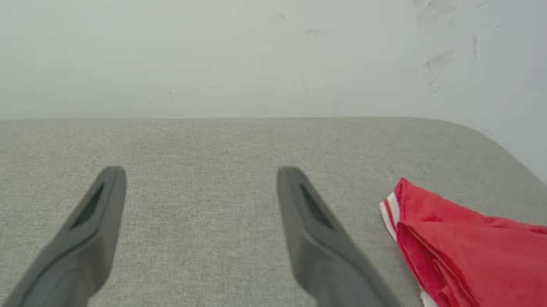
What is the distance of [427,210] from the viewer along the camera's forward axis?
1.058ft

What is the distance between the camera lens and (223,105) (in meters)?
0.661

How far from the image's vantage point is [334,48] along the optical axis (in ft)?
2.085

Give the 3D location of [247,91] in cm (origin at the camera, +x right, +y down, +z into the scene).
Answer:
(-4.4, -10.7, 65.3)

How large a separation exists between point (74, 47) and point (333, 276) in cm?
63.1

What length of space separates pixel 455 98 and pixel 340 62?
0.211 m

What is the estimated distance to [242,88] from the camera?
25.61 inches

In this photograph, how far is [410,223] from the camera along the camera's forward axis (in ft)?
0.966

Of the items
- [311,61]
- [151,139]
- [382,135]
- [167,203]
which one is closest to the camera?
[167,203]

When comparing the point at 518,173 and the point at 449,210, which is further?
the point at 518,173

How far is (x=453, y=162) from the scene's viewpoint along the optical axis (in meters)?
0.444

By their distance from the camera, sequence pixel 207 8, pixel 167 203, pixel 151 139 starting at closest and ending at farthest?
pixel 167 203 < pixel 151 139 < pixel 207 8

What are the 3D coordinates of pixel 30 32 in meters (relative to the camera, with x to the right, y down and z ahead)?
(-0.388, -0.198, 0.553)

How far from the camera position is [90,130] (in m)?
0.447

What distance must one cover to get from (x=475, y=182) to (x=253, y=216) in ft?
0.756

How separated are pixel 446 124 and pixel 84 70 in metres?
0.549

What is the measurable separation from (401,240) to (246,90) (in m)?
0.419

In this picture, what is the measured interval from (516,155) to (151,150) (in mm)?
681

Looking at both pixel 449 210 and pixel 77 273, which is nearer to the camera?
pixel 77 273

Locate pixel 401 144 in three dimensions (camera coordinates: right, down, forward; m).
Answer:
(0.142, -0.010, 0.468)

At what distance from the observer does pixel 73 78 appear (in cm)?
59.9

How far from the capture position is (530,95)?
71.8 centimetres

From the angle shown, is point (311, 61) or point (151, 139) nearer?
point (151, 139)
